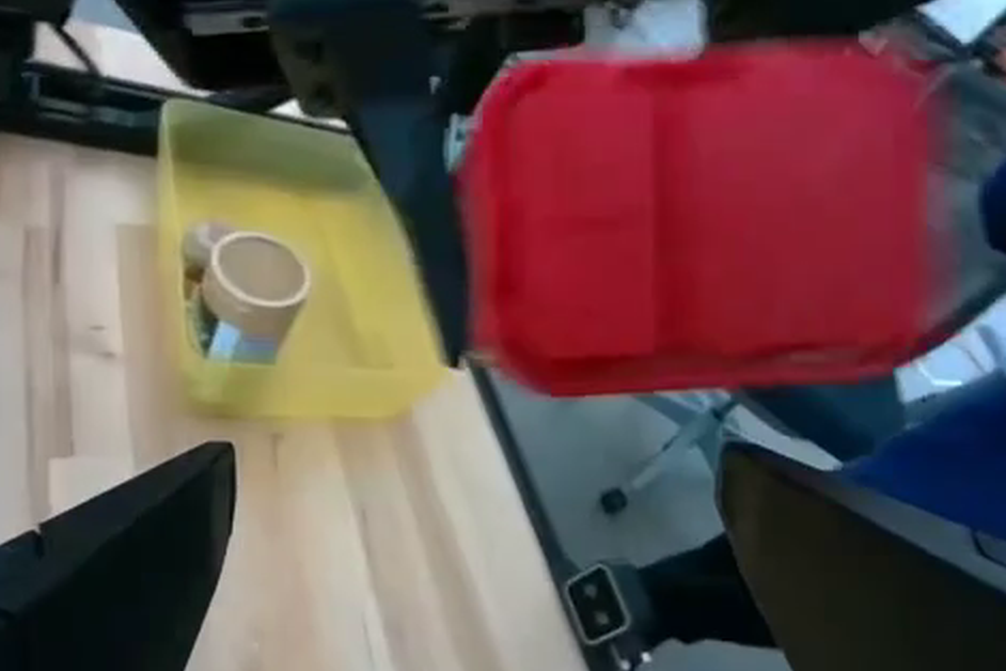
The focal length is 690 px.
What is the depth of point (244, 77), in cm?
17.3
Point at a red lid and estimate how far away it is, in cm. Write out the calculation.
Position in the image: (697, 191)
Edge pixels: (468, 232), (927, 204)
Size in the image = sqrt((927 - 468)**2 + (232 - 204)**2) = 460 px
Physical size ~ 6.1 cm
Distance from the camera = focal length * physical size / size in the image = 690 * 6.1 / 460 = 9.2 cm
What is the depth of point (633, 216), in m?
0.09
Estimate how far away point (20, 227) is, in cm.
47.3
